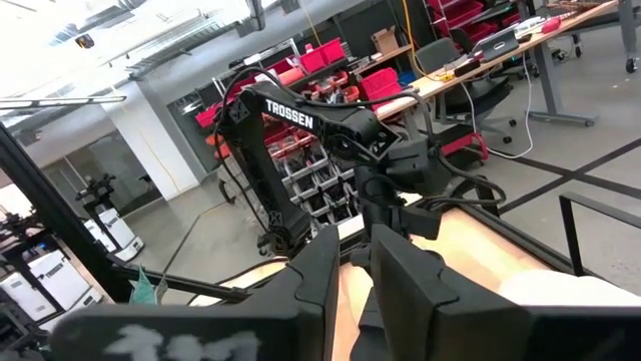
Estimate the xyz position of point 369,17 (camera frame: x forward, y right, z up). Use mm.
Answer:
(5063, 749, 2595)

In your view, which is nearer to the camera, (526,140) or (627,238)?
(627,238)

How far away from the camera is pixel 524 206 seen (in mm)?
1986

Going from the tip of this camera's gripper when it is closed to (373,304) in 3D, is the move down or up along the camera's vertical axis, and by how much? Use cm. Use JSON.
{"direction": "down", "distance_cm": 16.9}

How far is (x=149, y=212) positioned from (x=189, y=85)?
7.589ft

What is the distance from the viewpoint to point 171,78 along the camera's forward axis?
5235mm

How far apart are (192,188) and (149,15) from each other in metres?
2.760

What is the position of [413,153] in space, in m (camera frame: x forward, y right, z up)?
(0.425, 0.121, 0.037)

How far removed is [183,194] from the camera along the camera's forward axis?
5.663 metres

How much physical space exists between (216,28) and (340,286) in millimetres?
5228

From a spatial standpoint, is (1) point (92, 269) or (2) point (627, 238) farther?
(2) point (627, 238)

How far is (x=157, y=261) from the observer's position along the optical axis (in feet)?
13.568

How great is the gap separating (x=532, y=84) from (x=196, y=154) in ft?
16.590

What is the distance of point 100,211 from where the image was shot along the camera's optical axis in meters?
4.754

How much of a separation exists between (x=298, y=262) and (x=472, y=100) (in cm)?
299.9

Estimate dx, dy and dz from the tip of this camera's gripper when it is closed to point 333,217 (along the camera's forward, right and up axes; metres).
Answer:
(2.310, 0.075, -0.243)

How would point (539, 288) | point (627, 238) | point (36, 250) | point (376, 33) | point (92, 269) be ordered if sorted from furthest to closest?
point (376, 33), point (36, 250), point (627, 238), point (92, 269), point (539, 288)

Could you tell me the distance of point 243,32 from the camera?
511.5 centimetres

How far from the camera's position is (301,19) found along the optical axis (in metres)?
5.104

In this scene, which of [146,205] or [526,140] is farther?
[146,205]

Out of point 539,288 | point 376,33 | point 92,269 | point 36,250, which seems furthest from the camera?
point 376,33

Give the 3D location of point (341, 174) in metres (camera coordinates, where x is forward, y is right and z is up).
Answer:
(2.365, 0.142, 0.052)

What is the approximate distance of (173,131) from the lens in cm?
548.2

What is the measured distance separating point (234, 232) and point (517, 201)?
2919 mm

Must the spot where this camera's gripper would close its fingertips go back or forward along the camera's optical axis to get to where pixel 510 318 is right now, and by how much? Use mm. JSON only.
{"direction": "back", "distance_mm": 70}

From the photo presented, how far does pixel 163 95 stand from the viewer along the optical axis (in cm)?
529.1

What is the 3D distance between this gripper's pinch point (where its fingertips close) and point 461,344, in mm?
60
